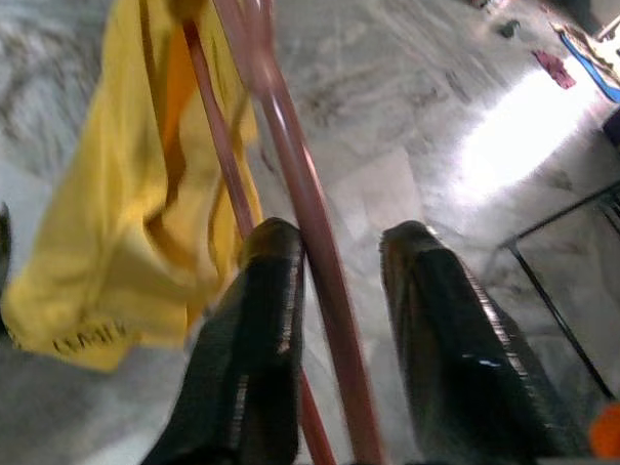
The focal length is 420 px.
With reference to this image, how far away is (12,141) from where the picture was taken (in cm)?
83.1

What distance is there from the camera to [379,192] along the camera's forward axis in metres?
1.146

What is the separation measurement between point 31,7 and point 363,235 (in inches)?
37.25

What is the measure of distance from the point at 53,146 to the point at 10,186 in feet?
0.384

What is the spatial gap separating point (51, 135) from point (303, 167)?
95.8 cm

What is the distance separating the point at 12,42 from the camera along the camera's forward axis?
36.04 inches

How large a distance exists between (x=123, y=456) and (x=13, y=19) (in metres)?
0.952

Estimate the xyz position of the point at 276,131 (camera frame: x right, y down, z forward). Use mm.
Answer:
(-8, -22, 93)

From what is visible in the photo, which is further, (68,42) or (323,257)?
(68,42)

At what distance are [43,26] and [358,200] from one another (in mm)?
847

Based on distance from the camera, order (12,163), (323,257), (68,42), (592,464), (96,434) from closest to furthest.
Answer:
(592,464) < (323,257) < (96,434) < (12,163) < (68,42)

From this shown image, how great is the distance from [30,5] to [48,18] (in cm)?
4.9

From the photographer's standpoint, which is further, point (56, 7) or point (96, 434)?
point (56, 7)

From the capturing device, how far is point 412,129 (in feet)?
4.405

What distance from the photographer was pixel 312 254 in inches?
3.58

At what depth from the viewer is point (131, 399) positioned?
0.714 m

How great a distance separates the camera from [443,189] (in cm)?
126.3

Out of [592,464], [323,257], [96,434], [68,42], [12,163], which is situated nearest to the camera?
[592,464]

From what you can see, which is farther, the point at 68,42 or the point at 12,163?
the point at 68,42

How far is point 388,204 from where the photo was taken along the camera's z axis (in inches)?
44.80

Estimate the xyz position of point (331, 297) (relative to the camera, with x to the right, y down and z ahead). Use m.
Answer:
(0.005, 0.014, 0.091)

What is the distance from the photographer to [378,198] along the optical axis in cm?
113.2

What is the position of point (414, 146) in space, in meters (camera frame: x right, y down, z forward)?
(0.329, -0.269, 1.305)
